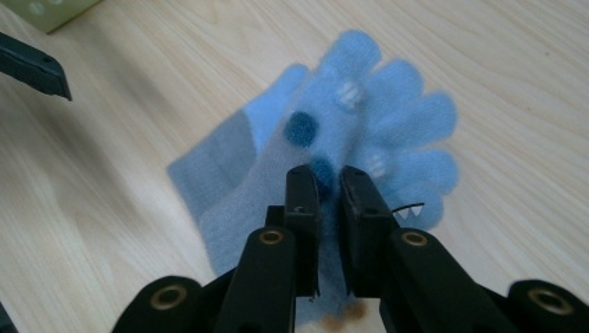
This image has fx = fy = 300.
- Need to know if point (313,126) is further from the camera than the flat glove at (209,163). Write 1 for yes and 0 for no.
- 0
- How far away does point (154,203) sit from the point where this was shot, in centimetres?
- 21 cm
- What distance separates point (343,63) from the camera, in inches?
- 4 in
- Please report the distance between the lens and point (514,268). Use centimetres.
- 19 cm
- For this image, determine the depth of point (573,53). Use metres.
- 0.22 m
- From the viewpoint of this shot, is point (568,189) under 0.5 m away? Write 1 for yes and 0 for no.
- 1
